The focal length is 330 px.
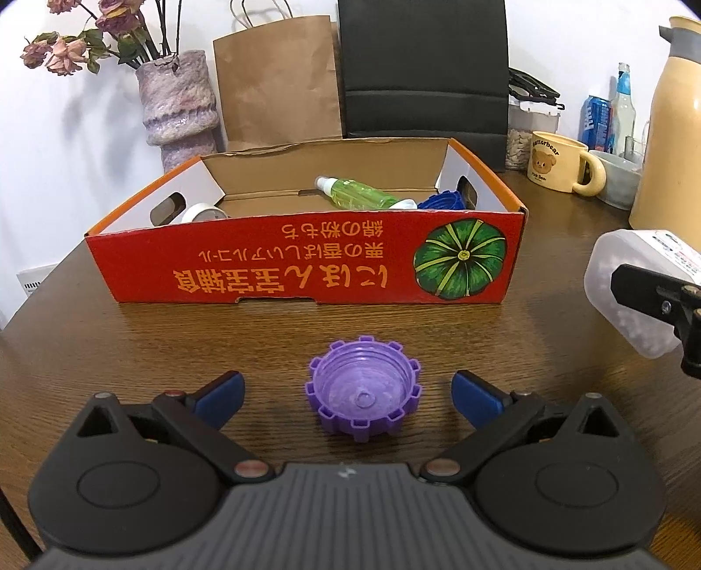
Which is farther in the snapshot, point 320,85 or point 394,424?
point 320,85

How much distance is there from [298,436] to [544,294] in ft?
0.663

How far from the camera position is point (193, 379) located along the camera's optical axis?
7.02 inches

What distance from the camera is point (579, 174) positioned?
1.246ft

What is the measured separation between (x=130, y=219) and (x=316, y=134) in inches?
12.80

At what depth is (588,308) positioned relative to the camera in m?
0.203

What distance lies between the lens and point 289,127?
47.1 centimetres

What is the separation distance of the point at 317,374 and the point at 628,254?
164 millimetres

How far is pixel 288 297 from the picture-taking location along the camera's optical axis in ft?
0.734

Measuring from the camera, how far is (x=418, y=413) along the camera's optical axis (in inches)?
6.07

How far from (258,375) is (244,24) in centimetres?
54.6

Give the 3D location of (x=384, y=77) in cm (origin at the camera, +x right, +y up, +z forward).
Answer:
(5.2, 30.9, 39.6)

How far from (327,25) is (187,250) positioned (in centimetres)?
44.1

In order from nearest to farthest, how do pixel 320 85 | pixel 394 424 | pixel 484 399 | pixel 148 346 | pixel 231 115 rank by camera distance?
1. pixel 484 399
2. pixel 394 424
3. pixel 148 346
4. pixel 320 85
5. pixel 231 115

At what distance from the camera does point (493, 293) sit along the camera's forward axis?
0.208 m

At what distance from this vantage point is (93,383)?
17.3 cm

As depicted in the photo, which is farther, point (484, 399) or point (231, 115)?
point (231, 115)

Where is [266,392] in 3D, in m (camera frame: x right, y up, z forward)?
(-0.045, -0.055, 0.170)

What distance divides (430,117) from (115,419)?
50.0cm

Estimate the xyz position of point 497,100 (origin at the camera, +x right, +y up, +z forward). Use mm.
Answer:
(229, 294, 400)

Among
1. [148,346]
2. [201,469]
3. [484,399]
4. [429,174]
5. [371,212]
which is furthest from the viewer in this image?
[429,174]

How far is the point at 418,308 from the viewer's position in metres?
0.217

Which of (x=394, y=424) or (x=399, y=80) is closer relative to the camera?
(x=394, y=424)
